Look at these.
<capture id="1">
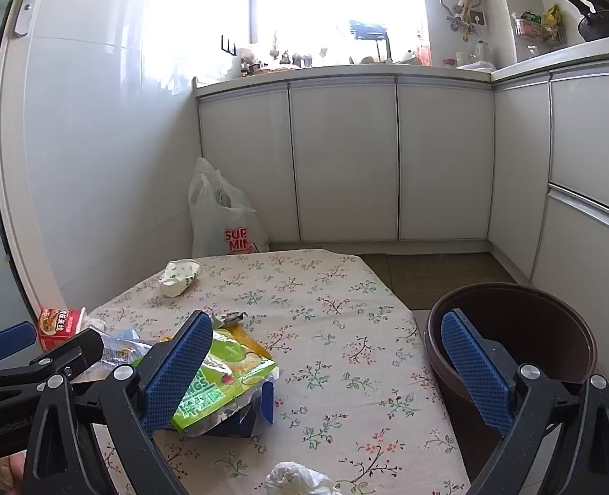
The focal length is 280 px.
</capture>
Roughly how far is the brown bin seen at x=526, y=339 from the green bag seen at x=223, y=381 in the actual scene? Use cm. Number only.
46
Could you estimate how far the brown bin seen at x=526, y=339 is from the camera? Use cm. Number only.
35
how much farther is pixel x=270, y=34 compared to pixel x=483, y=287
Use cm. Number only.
101
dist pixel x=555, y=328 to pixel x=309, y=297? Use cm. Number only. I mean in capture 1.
42
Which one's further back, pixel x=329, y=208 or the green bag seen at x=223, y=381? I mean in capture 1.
pixel x=329, y=208
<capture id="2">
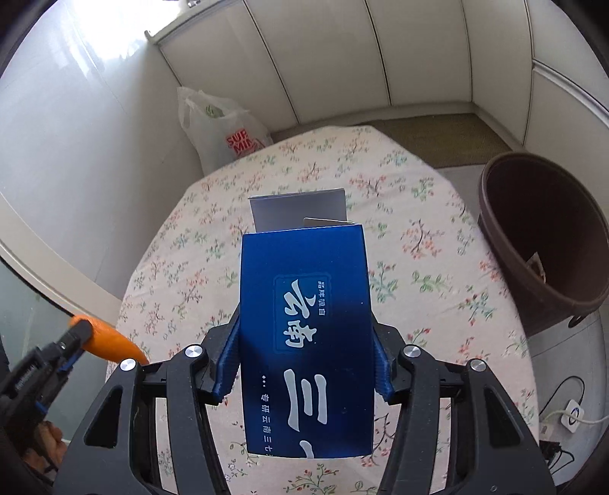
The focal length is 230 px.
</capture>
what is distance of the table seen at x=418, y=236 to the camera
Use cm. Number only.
25
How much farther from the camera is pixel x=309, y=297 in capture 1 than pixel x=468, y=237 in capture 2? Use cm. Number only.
25
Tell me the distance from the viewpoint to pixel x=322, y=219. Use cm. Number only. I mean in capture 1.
113
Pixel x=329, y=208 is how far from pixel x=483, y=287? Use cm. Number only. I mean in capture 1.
77
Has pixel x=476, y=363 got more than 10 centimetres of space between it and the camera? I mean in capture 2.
no
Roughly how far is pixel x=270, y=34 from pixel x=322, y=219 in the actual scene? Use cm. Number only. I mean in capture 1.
128
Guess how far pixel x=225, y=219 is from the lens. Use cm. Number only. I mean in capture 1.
98
